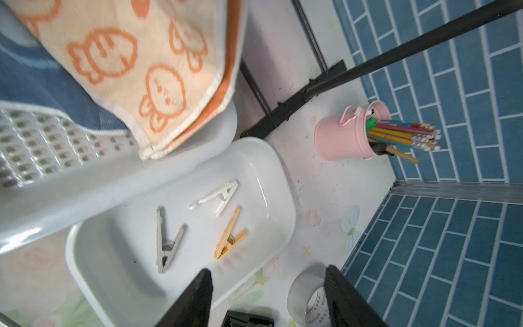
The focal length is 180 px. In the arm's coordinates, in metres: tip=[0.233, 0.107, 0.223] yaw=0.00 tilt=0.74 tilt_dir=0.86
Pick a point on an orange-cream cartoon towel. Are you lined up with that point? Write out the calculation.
Orange-cream cartoon towel: pixel (151, 55)
Going straight down, the gripper lands at: (192, 214)
Offset right in the picture ~ -0.059 m
Offset up in the picture ~ 0.152 m
Picture right, in the arm's axes = (cos(yaw), sin(yaw)) = (cos(0.00), sin(0.00)) = (1.000, 0.000)
Picture up, in the arm's axes = (-sin(yaw), cos(yaw)) = (0.000, 1.000)
Move = offset right * picture right + offset up * picture up = -0.059 * (1.000, 0.000) + 0.152 * (0.000, 1.000) = (-0.059, 0.152) m
Target = tip + move = (0.233, 0.107) + (-0.059, 0.152) = (0.174, 0.259) m
Distance to move = sqrt((-0.059)**2 + 0.152**2) = 0.163 m
Lined up (within 0.02 m)? 0.163 >= 0.02, so no
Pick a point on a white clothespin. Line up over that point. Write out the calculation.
White clothespin: pixel (224, 192)
Going straight down, the gripper lands at: (192, 214)
Offset right in the picture ~ 0.046 m
Offset up in the picture ~ 0.030 m
Picture right, in the arm's axes = (cos(yaw), sin(yaw)) = (cos(0.00), sin(0.00)) = (1.000, 0.000)
Picture up, in the arm's axes = (-sin(yaw), cos(yaw)) = (0.000, 1.000)
Move = offset right * picture right + offset up * picture up = 0.046 * (1.000, 0.000) + 0.030 * (0.000, 1.000) = (0.046, 0.030) m
Target = tip + move = (0.233, 0.107) + (0.046, 0.030) = (0.279, 0.137) m
Distance to move = sqrt(0.046**2 + 0.030**2) = 0.055 m
Already lined up (within 0.02 m)? 0.055 >= 0.02, so no
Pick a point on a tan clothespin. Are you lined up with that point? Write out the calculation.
Tan clothespin: pixel (227, 243)
Going straight down, the gripper lands at: (192, 214)
Offset right in the picture ~ 0.054 m
Offset up in the picture ~ -0.045 m
Picture right, in the arm's axes = (cos(yaw), sin(yaw)) = (cos(0.00), sin(0.00)) = (1.000, 0.000)
Picture up, in the arm's axes = (-sin(yaw), cos(yaw)) = (0.000, 1.000)
Move = offset right * picture right + offset up * picture up = 0.054 * (1.000, 0.000) + (-0.045) * (0.000, 1.000) = (0.054, -0.045) m
Target = tip + move = (0.233, 0.107) + (0.054, -0.045) = (0.287, 0.062) m
Distance to move = sqrt(0.054**2 + (-0.045)**2) = 0.070 m
Lined up (within 0.02 m)? 0.070 >= 0.02, so no
